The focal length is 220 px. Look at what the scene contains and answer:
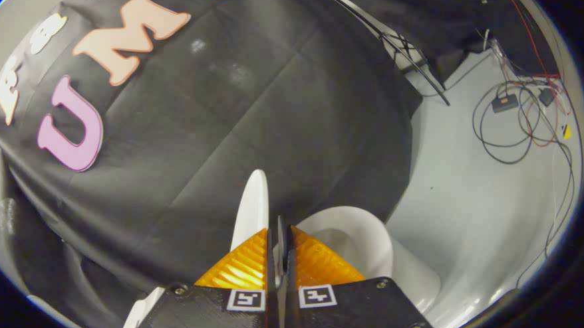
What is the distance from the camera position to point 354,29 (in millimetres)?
709

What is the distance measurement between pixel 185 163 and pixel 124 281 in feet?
1.74

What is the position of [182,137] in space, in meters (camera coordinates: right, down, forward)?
(-0.322, -0.087, 0.581)

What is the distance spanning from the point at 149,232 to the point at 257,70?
0.71m

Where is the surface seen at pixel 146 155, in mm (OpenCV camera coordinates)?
(-443, -23, 558)

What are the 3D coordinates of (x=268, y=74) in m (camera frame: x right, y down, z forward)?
(-0.070, -0.315, 0.617)

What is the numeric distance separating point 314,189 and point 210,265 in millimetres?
473

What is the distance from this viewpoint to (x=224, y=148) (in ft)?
2.02

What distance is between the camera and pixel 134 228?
0.56m

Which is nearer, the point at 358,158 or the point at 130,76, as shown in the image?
the point at 130,76

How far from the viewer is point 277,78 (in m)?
0.62

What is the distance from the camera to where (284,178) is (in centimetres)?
67.1

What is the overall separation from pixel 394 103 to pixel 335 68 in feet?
0.99

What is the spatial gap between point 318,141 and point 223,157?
0.30m

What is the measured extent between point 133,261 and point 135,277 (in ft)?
0.24

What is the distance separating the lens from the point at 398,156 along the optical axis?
79.4 cm

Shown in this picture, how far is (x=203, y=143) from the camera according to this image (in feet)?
1.97

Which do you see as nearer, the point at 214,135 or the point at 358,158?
the point at 214,135

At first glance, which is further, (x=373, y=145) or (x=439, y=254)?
(x=373, y=145)

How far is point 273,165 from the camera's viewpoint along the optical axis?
657mm

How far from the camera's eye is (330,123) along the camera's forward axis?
26.81 inches
